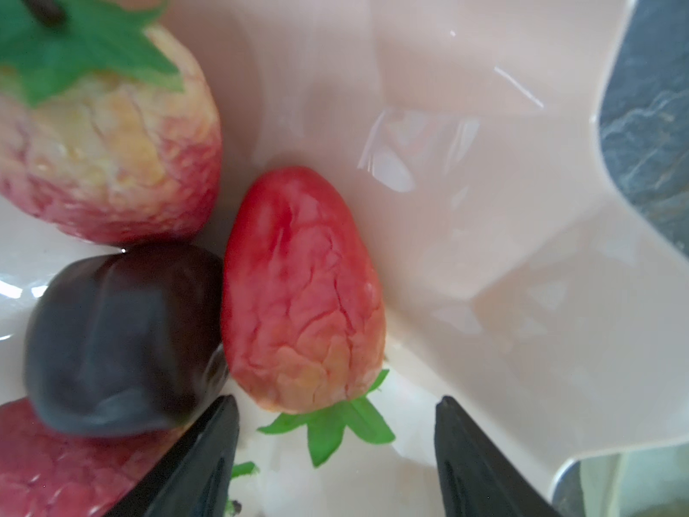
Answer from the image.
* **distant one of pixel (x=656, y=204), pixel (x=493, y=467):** Pixel (x=656, y=204).
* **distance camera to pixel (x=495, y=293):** 9.5 centimetres.
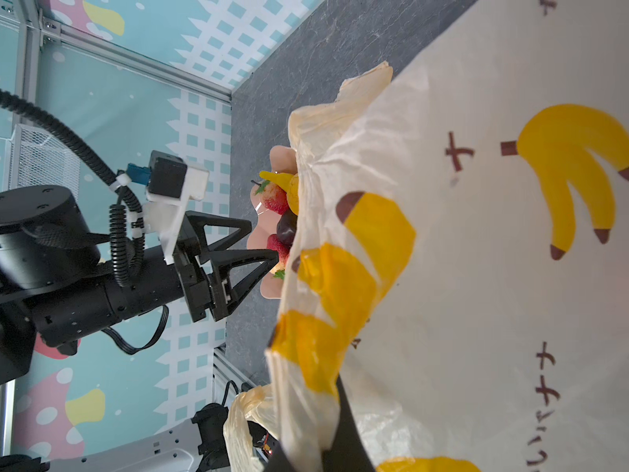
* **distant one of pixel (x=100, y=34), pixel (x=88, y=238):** Pixel (x=100, y=34).
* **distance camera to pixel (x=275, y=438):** 49.4 centimetres.
